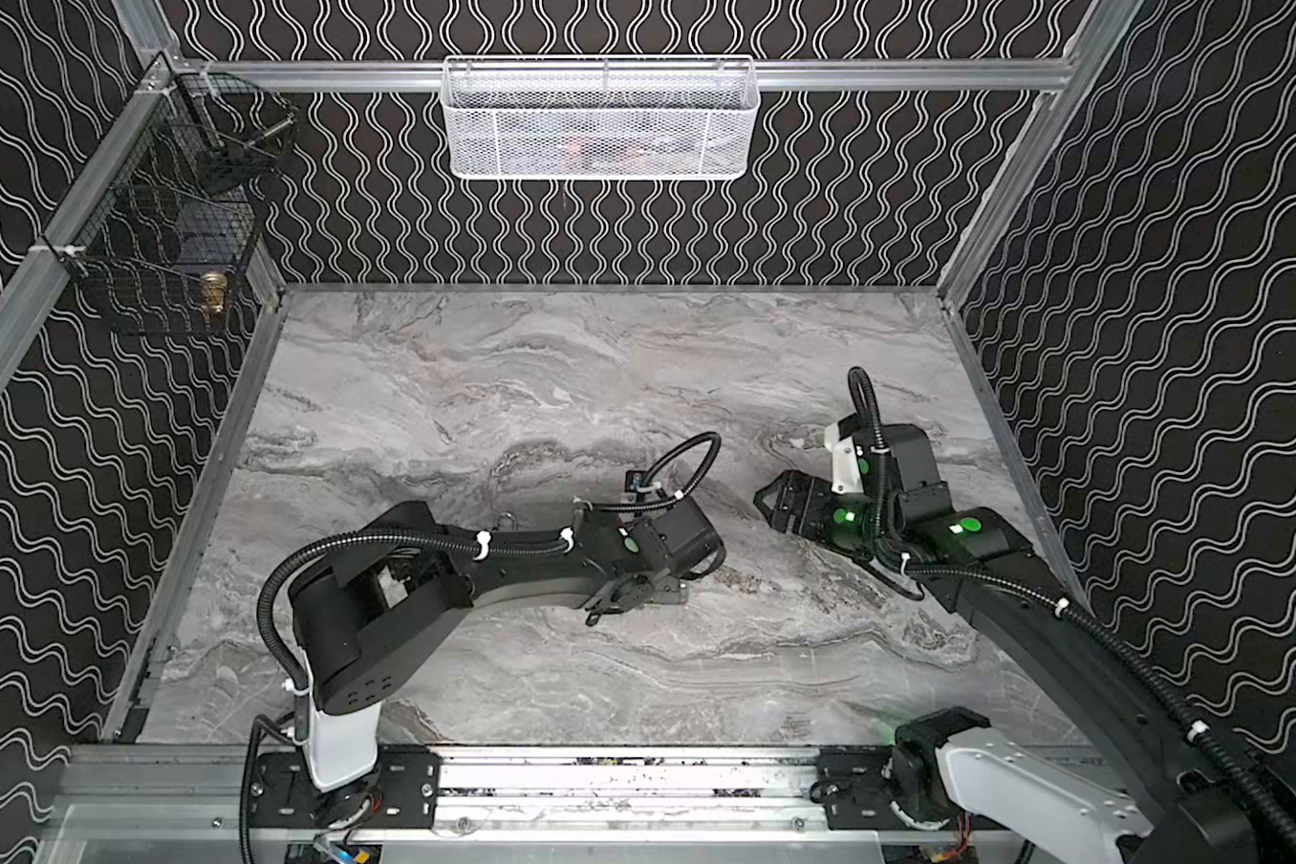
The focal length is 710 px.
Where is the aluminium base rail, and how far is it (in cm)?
(109, 794), 77.0 cm
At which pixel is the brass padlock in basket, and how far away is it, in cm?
(214, 284), 82.8 cm
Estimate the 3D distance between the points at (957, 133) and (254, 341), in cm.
115.4
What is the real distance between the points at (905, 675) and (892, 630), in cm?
5.1
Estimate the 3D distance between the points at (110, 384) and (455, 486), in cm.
43.6
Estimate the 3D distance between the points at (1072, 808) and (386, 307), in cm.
104.7
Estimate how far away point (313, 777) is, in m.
0.618
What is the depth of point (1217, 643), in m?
0.728
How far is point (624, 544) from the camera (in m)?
0.648
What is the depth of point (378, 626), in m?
0.470
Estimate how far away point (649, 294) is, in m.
1.217
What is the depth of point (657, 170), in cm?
92.4
